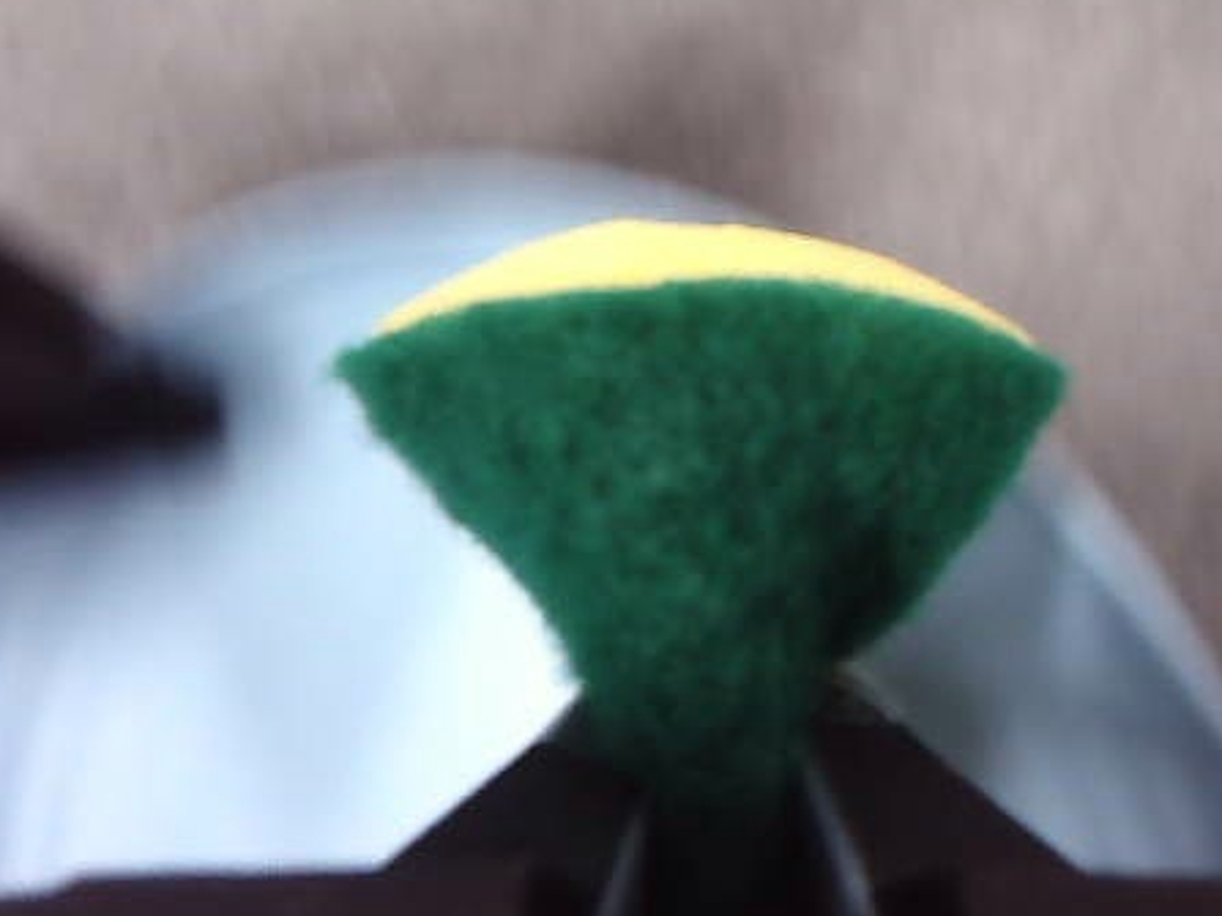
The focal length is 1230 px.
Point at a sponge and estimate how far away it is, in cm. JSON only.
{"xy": [728, 438], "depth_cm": 9.0}
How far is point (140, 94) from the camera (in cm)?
37.0
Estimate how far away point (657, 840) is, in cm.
9.1
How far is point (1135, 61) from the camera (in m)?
0.318
